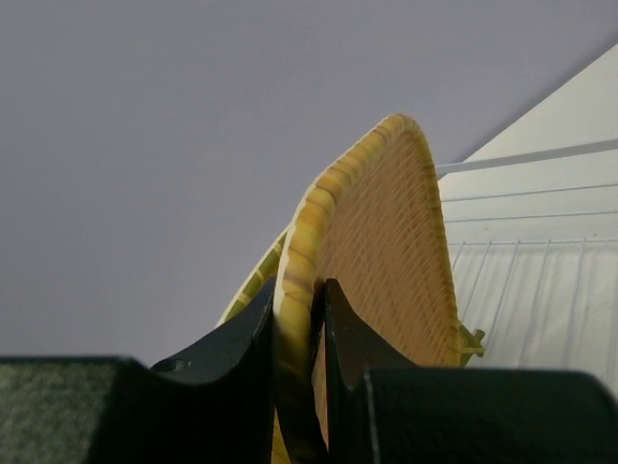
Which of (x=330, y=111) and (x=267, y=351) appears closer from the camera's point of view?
(x=267, y=351)

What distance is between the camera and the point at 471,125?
628mm

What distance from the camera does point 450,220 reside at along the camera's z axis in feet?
1.79

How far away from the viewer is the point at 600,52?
0.67m

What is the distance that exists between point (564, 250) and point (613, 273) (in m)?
0.05

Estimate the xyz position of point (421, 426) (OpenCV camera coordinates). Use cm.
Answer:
(0.8, 1.4, 3.0)

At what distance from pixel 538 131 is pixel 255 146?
0.40m

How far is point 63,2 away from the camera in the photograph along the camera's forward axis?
418mm

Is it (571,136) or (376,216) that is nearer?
(376,216)

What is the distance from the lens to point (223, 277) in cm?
56.6

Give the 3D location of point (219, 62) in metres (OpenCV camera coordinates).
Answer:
(-0.102, -0.192, 0.482)

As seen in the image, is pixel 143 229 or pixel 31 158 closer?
pixel 31 158

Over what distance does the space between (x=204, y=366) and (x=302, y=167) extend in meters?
0.49

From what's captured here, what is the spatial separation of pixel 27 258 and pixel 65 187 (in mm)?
93

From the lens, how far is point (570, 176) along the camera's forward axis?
49.7cm

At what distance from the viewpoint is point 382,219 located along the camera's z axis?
209mm

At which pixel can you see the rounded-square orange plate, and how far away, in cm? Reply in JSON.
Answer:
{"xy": [392, 258], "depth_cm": 22.6}

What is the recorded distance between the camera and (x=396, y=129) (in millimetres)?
197
